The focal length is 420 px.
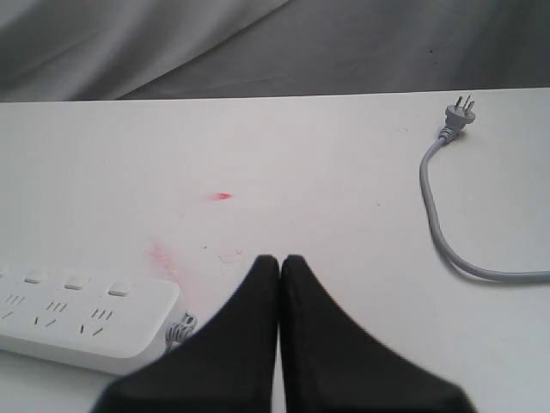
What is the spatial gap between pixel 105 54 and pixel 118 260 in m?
1.06

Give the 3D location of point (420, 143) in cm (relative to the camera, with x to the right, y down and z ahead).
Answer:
(18.2, -5.7, 53.0)

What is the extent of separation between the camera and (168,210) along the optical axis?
473 mm

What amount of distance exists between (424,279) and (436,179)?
150 mm

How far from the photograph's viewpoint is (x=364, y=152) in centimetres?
52.7

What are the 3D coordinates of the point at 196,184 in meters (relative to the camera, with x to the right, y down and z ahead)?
(-0.094, -0.005, 0.513)

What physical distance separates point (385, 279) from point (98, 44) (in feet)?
4.03

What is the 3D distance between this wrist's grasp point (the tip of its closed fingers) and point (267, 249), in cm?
28.1

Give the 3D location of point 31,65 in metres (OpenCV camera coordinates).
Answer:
(-0.773, -0.391, 1.361)

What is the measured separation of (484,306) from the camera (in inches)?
12.68

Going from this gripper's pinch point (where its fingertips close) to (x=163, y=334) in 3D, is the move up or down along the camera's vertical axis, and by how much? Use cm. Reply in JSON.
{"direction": "down", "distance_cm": 6.9}

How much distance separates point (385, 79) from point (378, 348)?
1.24 metres

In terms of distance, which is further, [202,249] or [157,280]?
[202,249]

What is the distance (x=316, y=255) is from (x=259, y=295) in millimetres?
300

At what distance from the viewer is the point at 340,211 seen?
437mm

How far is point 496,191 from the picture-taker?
43.5 cm

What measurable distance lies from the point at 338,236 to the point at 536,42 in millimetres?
989

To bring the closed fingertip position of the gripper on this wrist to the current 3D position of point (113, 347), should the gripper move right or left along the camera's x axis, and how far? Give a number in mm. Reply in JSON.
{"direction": "left", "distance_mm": 111}

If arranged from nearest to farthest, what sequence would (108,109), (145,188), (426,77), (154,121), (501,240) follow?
(501,240) < (145,188) < (154,121) < (108,109) < (426,77)

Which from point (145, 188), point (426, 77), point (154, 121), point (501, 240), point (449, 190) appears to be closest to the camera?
point (501, 240)

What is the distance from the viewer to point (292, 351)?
0.266 ft

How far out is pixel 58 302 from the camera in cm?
33.1

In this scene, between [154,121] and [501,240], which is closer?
[501,240]

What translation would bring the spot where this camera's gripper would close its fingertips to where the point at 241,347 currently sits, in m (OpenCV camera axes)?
(-0.007, -0.008, -0.050)

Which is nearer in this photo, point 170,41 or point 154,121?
point 154,121

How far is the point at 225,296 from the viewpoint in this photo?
35.6cm

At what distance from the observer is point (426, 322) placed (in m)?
0.32
